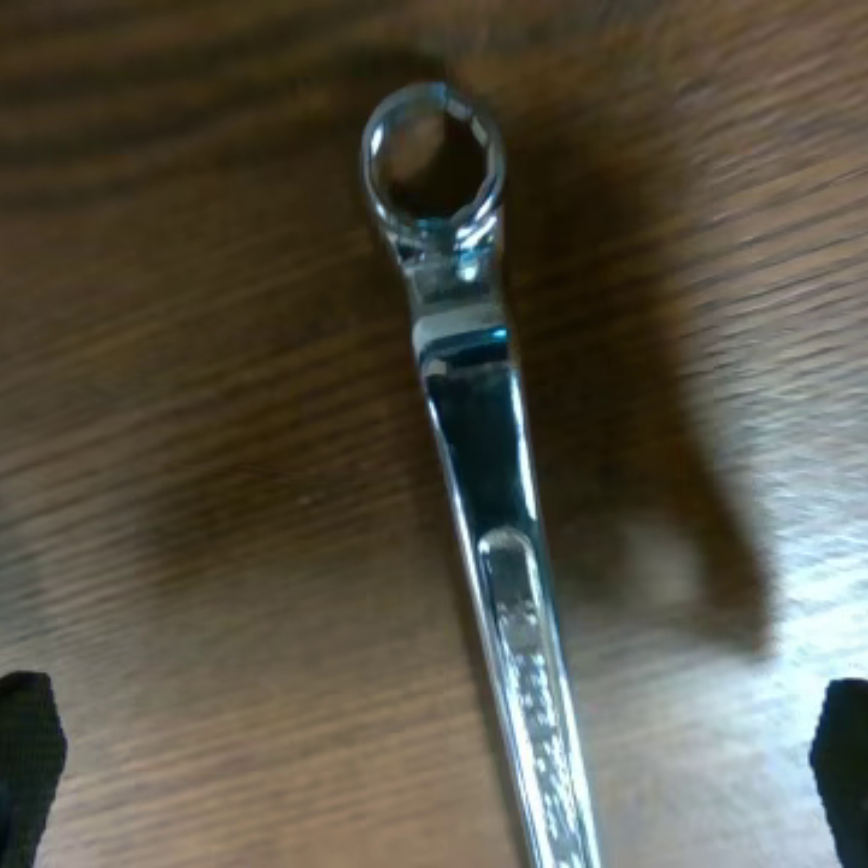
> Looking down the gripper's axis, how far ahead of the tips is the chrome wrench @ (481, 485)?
16 millimetres.
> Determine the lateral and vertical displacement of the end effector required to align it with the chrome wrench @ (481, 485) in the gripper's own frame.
6 millimetres right, then 24 millimetres up.
